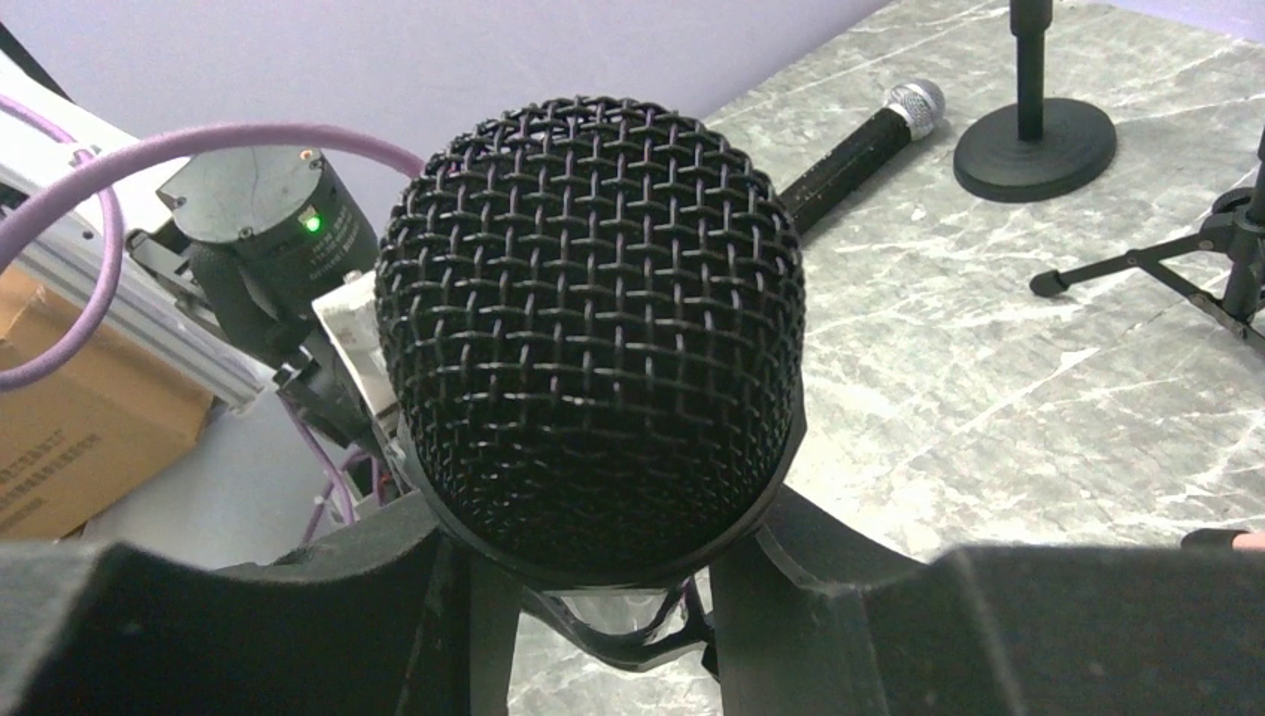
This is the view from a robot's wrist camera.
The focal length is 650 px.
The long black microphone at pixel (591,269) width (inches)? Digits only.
2.0
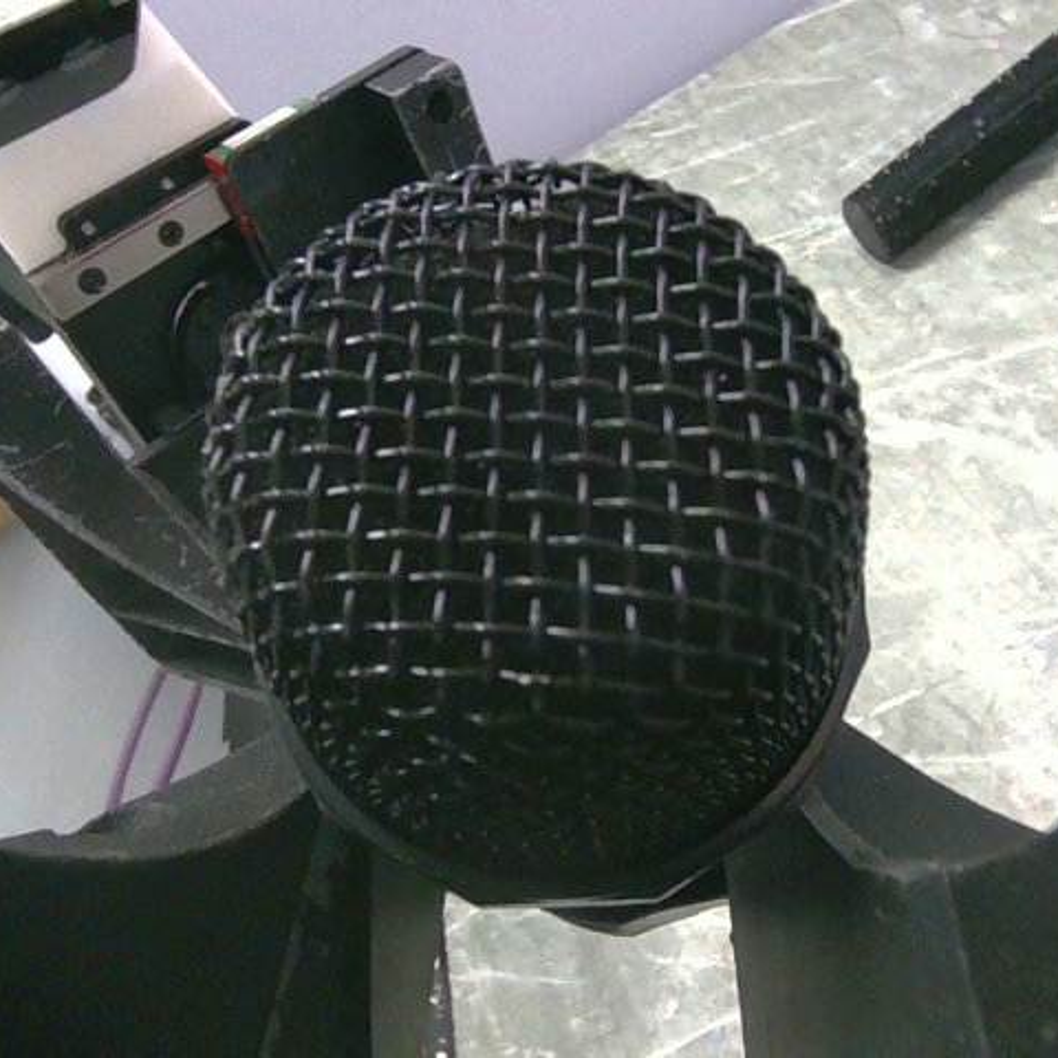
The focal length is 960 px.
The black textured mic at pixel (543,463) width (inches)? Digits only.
1.9
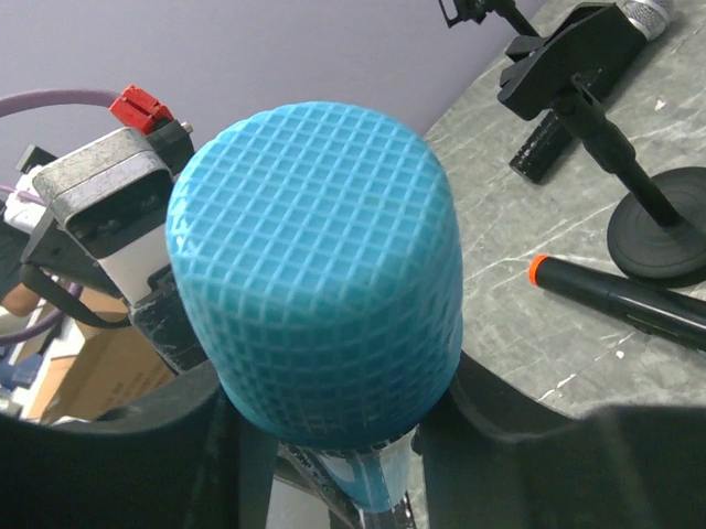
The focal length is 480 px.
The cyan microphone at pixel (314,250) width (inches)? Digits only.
1.6
